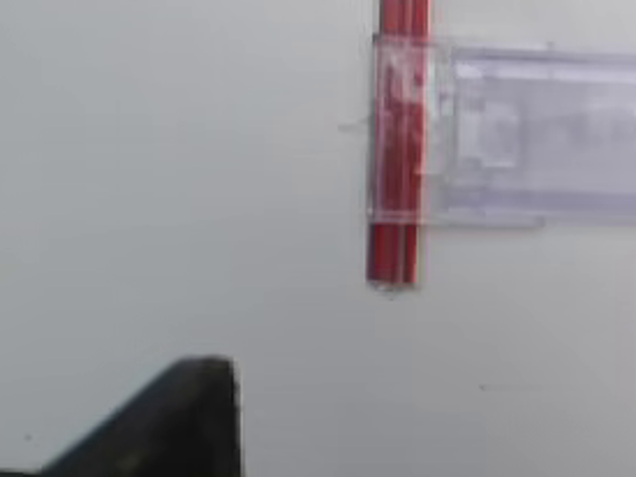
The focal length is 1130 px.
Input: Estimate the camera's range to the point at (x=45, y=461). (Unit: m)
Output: 0.266
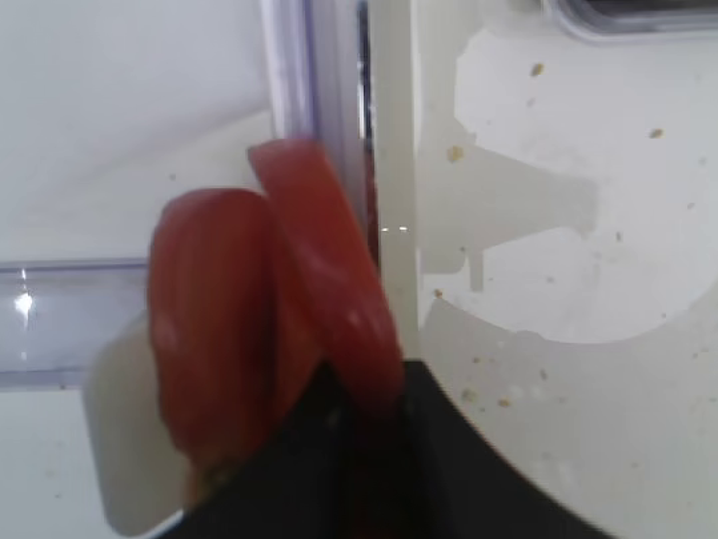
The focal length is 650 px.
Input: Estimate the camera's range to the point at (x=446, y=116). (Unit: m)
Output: 0.147
